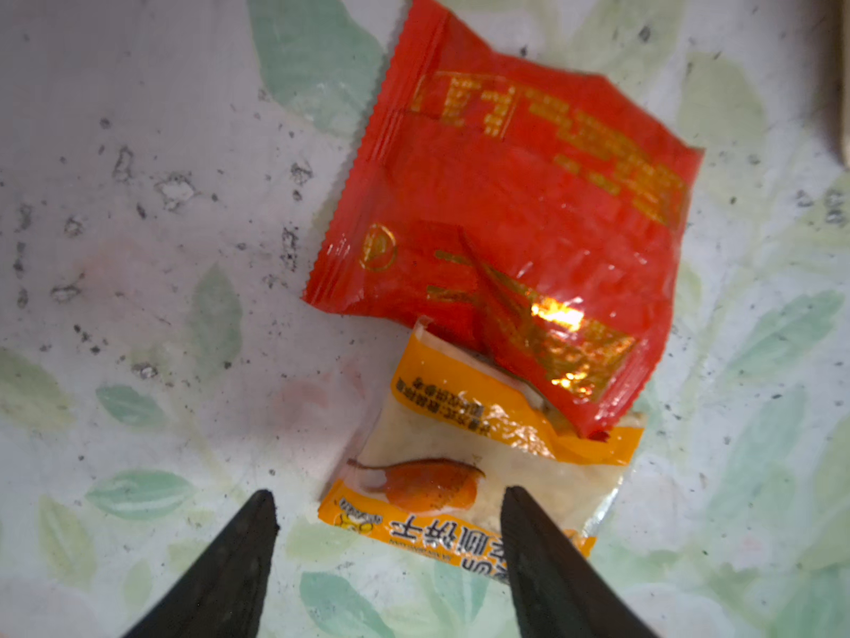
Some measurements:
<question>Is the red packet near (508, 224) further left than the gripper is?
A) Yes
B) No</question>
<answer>B) No</answer>
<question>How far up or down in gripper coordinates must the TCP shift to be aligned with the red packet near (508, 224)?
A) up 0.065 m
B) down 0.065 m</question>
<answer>A) up 0.065 m</answer>
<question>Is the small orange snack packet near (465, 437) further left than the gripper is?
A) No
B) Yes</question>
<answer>A) No</answer>
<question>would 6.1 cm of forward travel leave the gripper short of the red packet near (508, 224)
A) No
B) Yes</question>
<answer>A) No</answer>
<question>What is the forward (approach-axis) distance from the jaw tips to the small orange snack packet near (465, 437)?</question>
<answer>0.015 m</answer>
